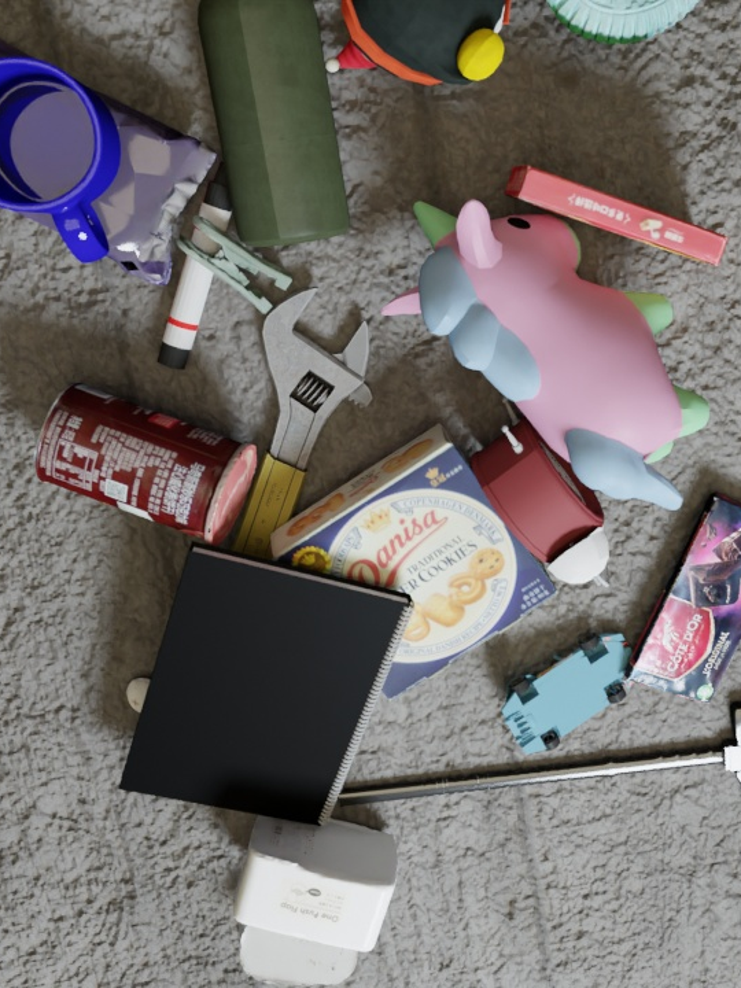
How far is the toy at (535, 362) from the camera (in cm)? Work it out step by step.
Endpoints: (417, 203), (690, 434)
Actual size ≈ 22.5 cm
Size in the image = √((690 - 417)² + (434 - 203)²) = 358 px
Focal length ≈ 1260 px
Depth = focal length · actual size / size in the image = 1260 · 22.5 / 358 = 79.2 cm
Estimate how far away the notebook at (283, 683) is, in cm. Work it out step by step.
Endpoints: (291, 568), (231, 810)
Actual size ≈ 17.0 cm
Size in the image = √((291 - 231)² + (810 - 568)²) = 249 px
Depth = focal length · actual size / size in the image = 1260 · 17.0 / 249 = 86.0 cm
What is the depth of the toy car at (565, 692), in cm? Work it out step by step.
Endpoints: (503, 720), (629, 652)
Actual size ≈ 10.5 cm
Size in the image = √((629 - 503)² + (720 - 652)²) = 143 px
Depth = focal length · actual size / size in the image = 1260 · 10.5 / 143 = 92.5 cm
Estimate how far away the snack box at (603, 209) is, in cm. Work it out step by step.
Endpoints: (508, 177), (724, 254)
Actual size ≈ 14.6 cm
Size in the image = √((724 - 508)² + (254 - 177)²) = 229 px
Depth = focal length · actual size / size in the image = 1260 · 14.6 / 229 = 80.3 cm
